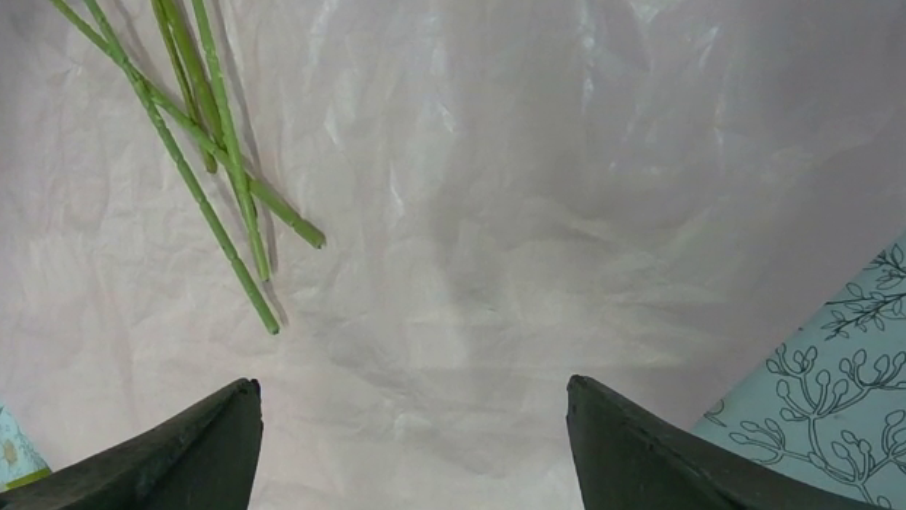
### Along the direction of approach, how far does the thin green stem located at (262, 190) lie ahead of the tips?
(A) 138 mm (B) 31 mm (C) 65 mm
(A)

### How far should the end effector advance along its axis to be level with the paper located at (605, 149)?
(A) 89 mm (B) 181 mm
(A)

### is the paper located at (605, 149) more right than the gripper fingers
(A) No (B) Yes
(B)

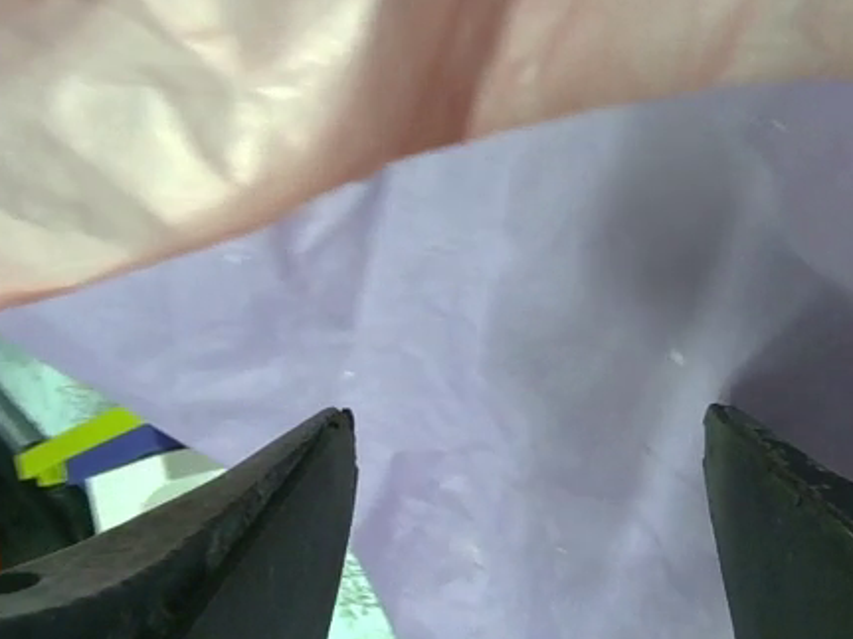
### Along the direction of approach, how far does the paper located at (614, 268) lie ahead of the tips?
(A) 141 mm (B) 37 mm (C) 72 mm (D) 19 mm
(B)

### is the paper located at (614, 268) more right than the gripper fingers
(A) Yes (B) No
(A)

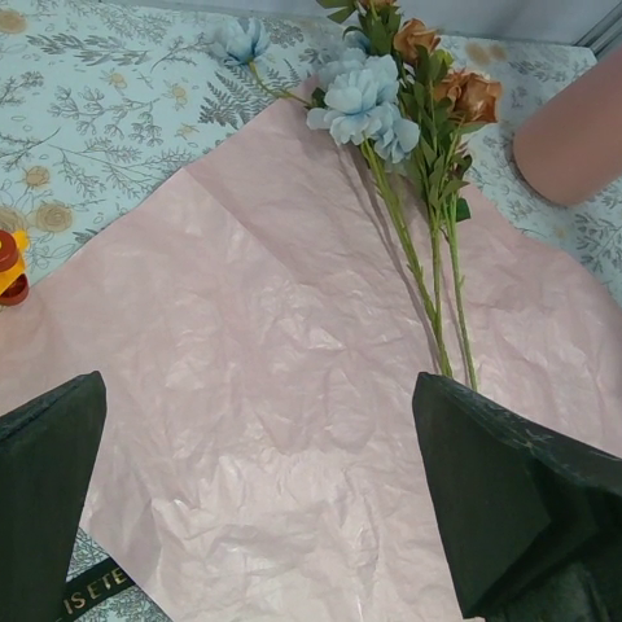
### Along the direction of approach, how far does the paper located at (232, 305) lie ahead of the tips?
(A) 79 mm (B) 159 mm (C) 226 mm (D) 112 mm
(C)

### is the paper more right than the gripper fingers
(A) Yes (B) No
(B)

